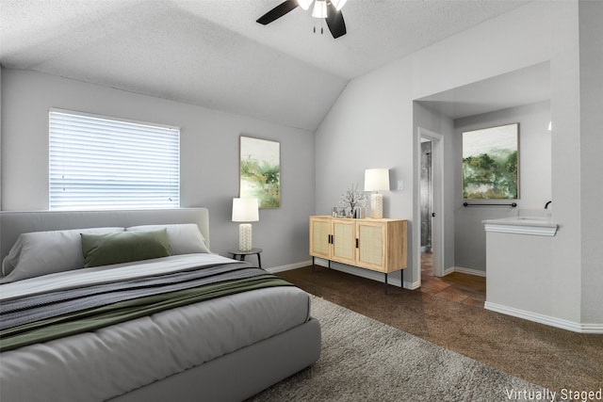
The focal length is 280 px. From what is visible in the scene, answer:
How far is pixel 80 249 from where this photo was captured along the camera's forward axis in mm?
2393

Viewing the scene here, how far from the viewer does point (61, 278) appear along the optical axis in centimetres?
203

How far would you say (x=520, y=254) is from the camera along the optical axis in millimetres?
2707

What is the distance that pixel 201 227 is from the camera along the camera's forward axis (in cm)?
350

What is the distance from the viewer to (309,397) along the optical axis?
161cm

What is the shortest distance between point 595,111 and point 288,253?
3.85 m

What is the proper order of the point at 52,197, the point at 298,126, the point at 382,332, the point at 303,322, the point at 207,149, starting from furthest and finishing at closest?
1. the point at 298,126
2. the point at 207,149
3. the point at 52,197
4. the point at 382,332
5. the point at 303,322

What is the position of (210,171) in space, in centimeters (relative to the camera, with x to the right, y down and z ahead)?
(-123, -40, 382)

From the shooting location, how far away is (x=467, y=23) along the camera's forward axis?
2889 mm

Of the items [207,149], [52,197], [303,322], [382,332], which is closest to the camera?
[303,322]

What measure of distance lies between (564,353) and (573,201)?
124cm

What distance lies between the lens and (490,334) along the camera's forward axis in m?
2.36

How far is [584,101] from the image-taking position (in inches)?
93.3

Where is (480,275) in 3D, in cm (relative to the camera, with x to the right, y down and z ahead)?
(263, 109, 411)

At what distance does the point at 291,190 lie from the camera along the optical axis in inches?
182

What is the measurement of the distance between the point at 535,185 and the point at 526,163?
1.05 feet

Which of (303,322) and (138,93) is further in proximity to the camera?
(138,93)

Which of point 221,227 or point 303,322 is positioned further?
point 221,227

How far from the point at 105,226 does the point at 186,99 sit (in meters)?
1.79

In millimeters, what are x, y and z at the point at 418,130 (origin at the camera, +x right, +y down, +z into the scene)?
(1502, -905, 3600)

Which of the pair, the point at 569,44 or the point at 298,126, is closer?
the point at 569,44

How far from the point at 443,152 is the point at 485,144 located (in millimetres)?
622

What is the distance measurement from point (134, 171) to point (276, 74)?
216 cm
